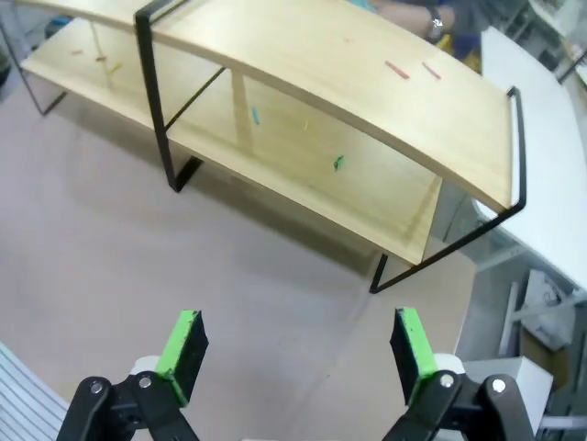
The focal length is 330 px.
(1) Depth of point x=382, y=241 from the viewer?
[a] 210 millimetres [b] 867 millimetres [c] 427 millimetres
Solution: c
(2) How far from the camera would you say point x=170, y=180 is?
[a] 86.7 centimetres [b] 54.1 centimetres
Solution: b
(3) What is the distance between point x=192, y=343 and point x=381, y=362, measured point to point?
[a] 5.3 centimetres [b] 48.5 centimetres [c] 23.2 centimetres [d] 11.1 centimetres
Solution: b
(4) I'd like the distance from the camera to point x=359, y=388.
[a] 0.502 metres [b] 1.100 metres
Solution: a
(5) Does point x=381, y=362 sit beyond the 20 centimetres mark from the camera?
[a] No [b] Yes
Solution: b
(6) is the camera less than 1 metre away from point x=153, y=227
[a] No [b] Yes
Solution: b
